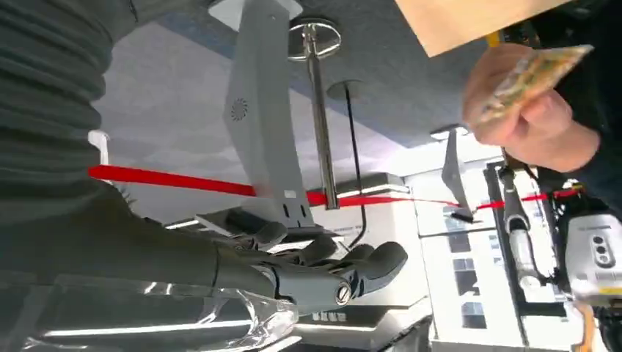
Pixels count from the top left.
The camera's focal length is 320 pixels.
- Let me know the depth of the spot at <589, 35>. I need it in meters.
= 0.71
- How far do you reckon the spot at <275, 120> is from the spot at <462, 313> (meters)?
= 5.23
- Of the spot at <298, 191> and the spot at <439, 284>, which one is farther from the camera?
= spot at <439, 284>
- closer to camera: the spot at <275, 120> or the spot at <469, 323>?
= spot at <275, 120>
